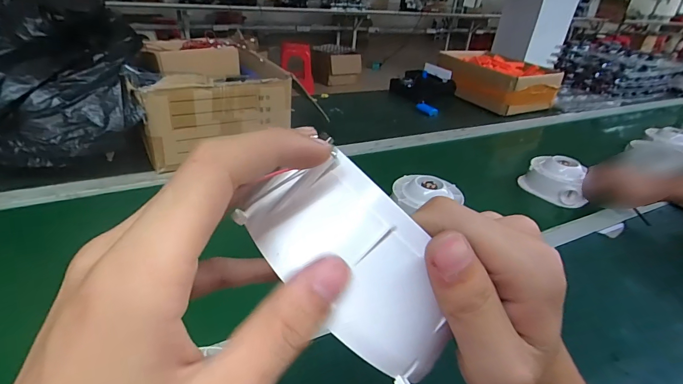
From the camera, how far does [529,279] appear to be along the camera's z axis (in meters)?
0.136

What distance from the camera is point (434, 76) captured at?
131.9 cm

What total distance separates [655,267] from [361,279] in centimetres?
70.3

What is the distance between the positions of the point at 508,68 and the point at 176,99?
1.061 metres

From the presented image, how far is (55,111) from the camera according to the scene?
1.994 feet

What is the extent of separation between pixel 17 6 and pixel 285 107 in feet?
1.691

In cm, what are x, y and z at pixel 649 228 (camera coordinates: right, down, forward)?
(56.9, 6.7, 67.8)

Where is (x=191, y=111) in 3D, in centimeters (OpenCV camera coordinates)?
(-28.1, -15.1, 68.8)

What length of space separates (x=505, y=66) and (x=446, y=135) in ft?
1.358

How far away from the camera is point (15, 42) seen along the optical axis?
57.9 cm

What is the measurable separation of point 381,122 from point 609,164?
0.663 meters

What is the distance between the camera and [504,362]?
13.3cm

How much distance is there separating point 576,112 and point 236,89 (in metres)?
1.135

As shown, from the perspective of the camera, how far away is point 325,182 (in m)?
0.150

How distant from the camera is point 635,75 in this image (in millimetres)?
1448

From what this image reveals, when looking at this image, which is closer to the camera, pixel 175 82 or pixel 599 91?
pixel 175 82

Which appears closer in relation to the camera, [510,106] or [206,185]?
[206,185]

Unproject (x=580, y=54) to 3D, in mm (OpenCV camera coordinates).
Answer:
(988, -568, 1522)

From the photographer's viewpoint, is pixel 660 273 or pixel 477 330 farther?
pixel 660 273

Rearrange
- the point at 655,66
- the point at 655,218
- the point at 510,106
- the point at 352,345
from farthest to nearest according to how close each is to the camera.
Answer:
1. the point at 655,66
2. the point at 510,106
3. the point at 655,218
4. the point at 352,345

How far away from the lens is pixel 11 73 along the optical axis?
1.911 ft

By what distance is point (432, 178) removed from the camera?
677 millimetres

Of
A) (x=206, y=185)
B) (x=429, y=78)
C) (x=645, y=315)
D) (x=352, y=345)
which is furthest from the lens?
(x=429, y=78)
